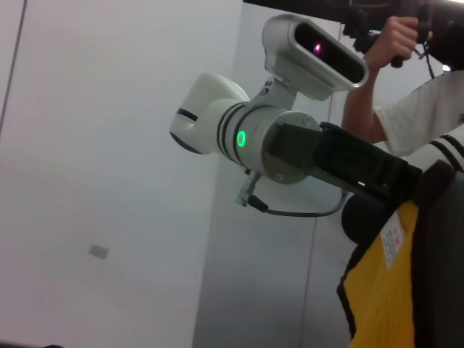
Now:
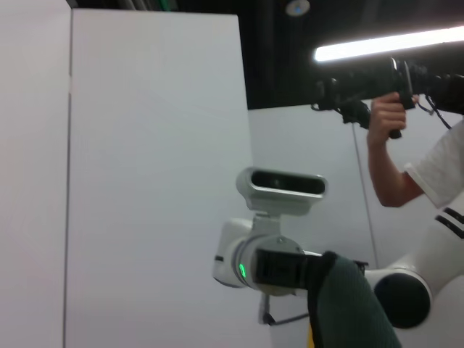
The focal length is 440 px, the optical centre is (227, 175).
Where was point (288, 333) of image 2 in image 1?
[215, 238]
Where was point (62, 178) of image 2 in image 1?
[14, 9]
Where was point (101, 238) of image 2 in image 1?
[46, 90]
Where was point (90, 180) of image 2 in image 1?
[46, 21]
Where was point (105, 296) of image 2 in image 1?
[40, 154]
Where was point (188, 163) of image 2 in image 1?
[162, 35]
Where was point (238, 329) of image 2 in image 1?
[175, 221]
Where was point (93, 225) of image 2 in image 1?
[40, 74]
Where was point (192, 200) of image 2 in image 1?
[158, 78]
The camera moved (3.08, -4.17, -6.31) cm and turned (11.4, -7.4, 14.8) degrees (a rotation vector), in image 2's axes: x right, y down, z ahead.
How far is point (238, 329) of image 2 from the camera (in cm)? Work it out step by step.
In image 1: (175, 221)
Lens distortion: small
Corrected for the turn = (175, 221) rotated by (-11.4, 7.4, -14.8) degrees = (256, 316)
Parallax in x = 256 − 238 = 18 px
Pixels from centre = 256 − 227 = 29 px
Depth = (focal length × move right − pixels from centre × move ahead) / parallax = (440 × 3.08 − 29 × (-6.31)) / 18 = (1355.2 − (-182.99)) / 18 = 1538.19 / 18 = 85.5 cm
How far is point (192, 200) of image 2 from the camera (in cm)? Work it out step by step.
In image 1: (158, 78)
Lens distortion: small
Corrected for the turn = (158, 78) rotated by (-11.4, 7.4, -14.8) degrees = (205, 180)
Parallax in y = 180 − 200 = -20 px
Pixels from centre = 180 − 175 = 5 px
Depth = (focal length × move down − pixels from centre × move ahead) / parallax = (440 × (-4.17) − 5 × (-6.31)) / (-20) = (-1834.8 − (-31.55)) / (-20) = -1803.25 / (-20) = 90.2 cm
